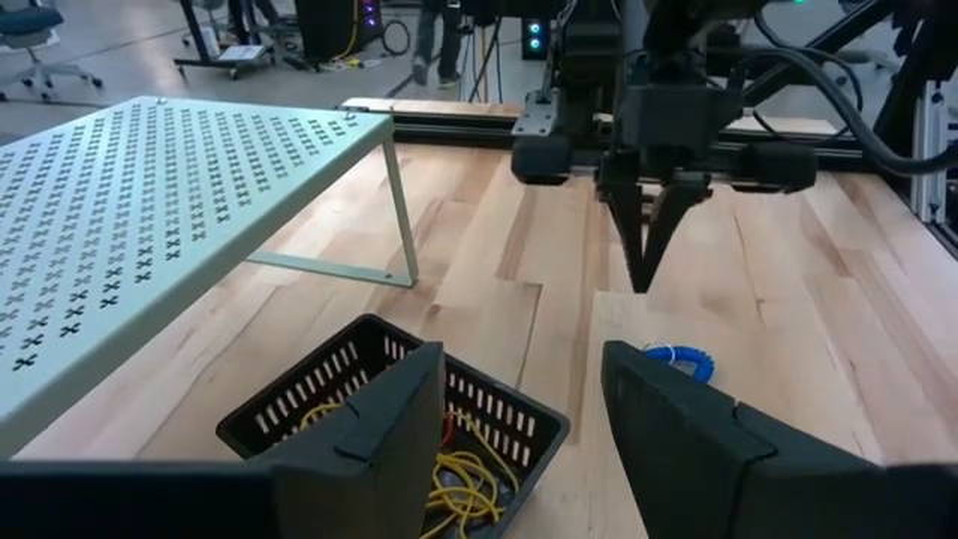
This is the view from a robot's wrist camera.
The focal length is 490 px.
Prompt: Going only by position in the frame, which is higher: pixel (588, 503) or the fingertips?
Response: The fingertips are higher in the frame.

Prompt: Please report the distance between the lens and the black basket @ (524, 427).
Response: 266 millimeters, roughly.

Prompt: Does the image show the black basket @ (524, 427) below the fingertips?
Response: Yes.

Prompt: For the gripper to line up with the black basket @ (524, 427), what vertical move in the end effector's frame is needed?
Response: Offset is 115 millimeters down.

